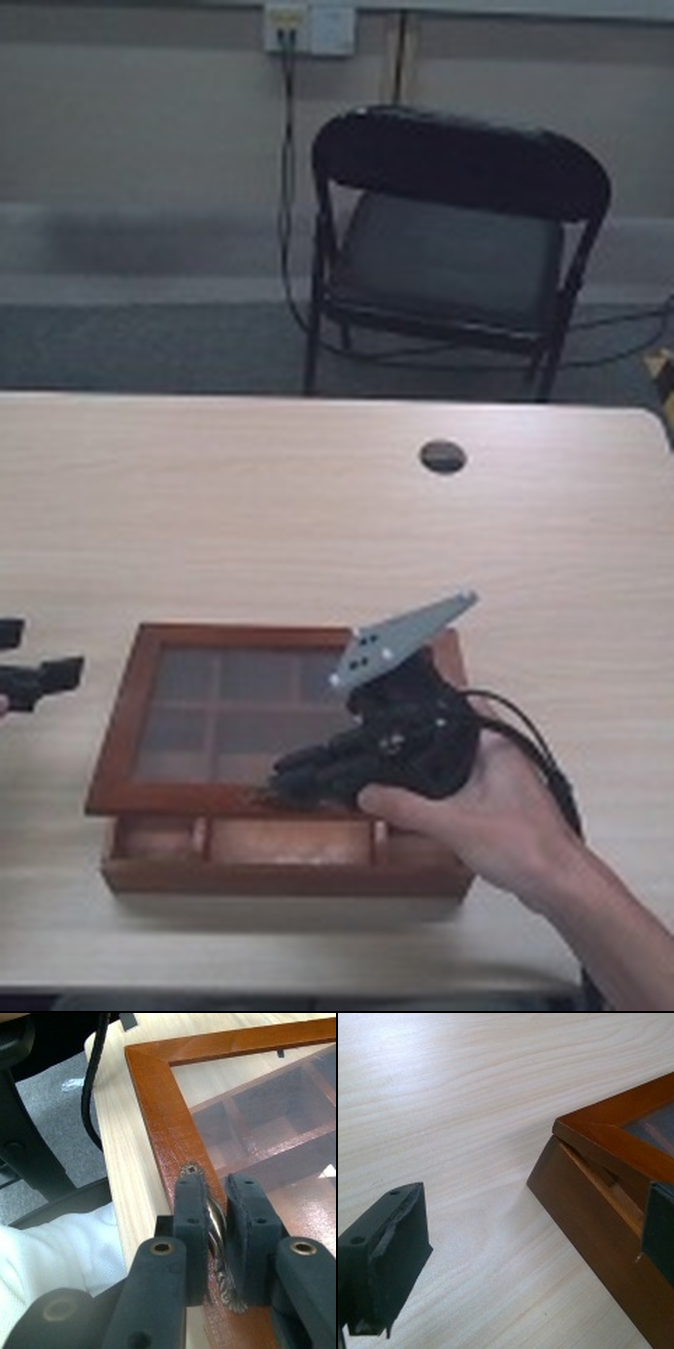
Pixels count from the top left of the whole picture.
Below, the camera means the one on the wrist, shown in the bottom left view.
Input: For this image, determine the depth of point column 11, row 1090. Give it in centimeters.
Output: 38.9
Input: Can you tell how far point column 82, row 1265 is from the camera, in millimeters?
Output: 340
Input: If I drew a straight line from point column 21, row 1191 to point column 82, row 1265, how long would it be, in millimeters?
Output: 1292
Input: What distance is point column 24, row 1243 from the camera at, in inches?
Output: 13.0
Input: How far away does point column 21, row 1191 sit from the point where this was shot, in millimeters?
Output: 1484
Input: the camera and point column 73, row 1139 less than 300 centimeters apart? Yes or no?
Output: yes
